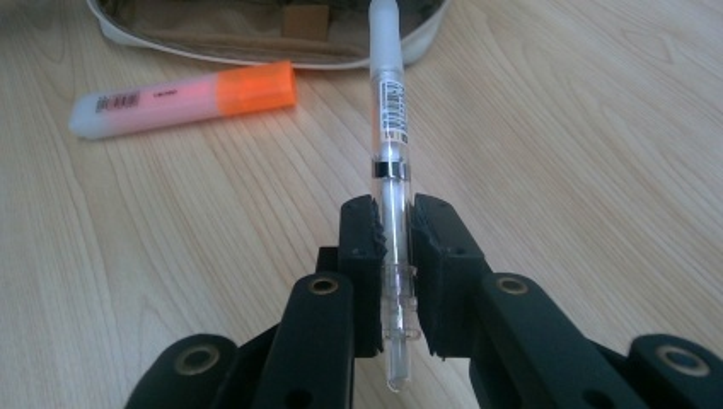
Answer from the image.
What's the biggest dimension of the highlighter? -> approximately 4.7 in
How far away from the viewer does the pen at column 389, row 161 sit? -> approximately 3.6 in
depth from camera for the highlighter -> approximately 7.4 in
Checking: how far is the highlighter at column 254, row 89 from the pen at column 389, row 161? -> approximately 4.9 in
